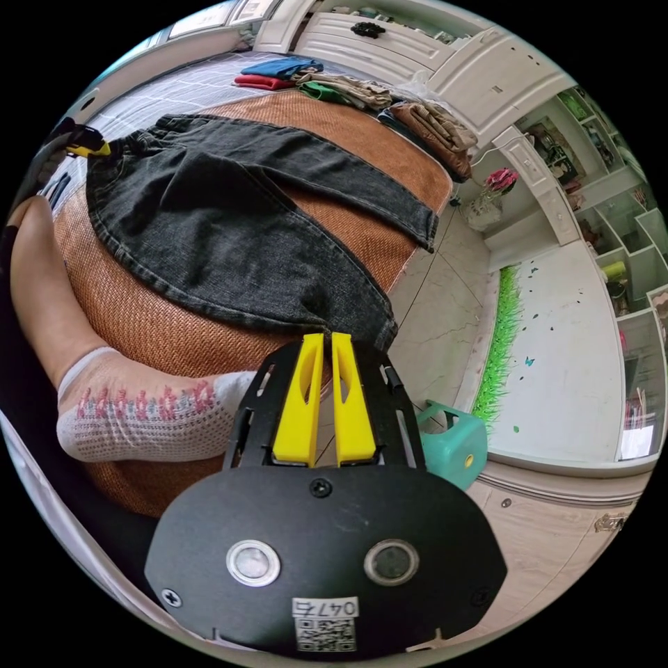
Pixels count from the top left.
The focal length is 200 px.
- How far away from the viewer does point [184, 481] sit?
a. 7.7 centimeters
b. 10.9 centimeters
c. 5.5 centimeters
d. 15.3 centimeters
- d
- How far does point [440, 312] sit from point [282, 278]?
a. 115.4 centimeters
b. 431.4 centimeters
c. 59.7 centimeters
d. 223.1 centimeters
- a
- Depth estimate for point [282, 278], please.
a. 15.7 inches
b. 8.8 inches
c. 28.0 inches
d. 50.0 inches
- b
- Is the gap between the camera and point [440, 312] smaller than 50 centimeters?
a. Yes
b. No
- b
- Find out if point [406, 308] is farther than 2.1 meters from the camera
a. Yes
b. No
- b
